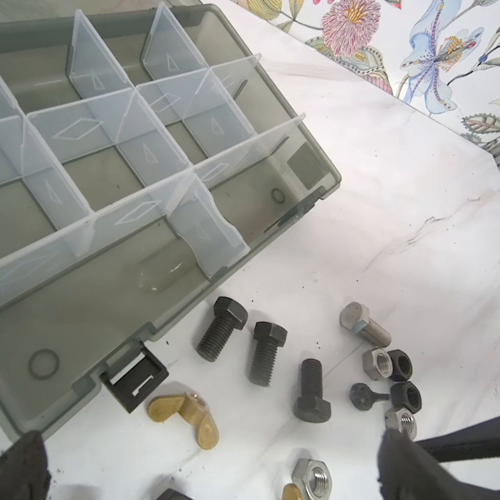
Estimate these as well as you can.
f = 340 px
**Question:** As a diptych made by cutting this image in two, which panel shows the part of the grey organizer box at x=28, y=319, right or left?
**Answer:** left

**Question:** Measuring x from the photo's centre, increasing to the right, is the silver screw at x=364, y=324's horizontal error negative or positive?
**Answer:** positive

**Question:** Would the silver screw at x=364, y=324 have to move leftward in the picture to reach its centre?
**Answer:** yes

